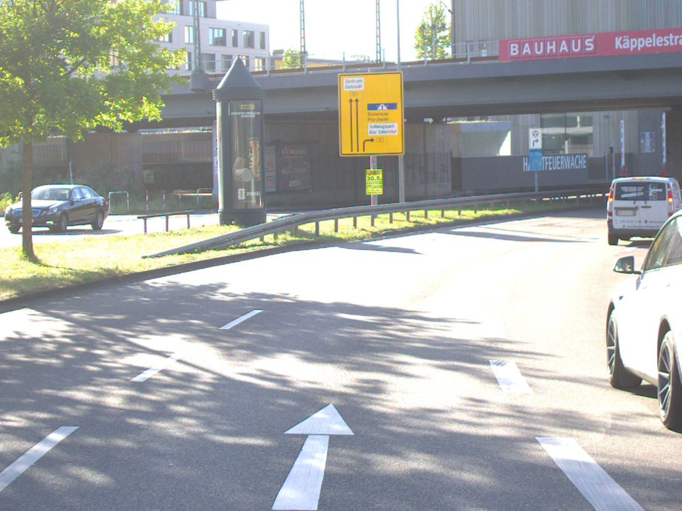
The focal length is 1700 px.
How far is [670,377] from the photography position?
42.3 feet

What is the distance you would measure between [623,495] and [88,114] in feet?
77.8

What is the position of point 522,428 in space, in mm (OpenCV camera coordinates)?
(1324, 1259, 12462)

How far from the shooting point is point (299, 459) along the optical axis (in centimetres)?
1078

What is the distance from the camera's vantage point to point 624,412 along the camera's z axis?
1368 centimetres

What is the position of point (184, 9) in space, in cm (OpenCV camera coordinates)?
(-324, -505, 3505)

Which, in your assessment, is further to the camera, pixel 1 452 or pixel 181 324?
pixel 181 324

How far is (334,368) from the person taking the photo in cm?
1678

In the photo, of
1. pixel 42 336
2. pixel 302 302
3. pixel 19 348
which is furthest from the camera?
pixel 302 302

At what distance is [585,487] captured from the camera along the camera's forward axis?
982 centimetres

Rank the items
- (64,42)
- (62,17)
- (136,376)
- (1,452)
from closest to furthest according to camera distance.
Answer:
1. (1,452)
2. (136,376)
3. (64,42)
4. (62,17)

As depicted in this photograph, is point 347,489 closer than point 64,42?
Yes

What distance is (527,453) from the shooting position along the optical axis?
1119 cm

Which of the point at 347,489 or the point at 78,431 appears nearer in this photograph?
the point at 347,489

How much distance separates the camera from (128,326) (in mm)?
21044

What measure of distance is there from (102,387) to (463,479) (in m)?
5.16

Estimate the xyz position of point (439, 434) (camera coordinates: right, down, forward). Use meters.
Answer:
(0.70, 1.27, 12.14)

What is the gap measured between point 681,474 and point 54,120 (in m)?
23.6

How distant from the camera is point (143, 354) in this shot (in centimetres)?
1794

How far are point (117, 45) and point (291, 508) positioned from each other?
954 inches

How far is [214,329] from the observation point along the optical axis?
20809 millimetres

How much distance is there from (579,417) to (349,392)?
230cm

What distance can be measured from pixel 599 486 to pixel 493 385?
5.70 m
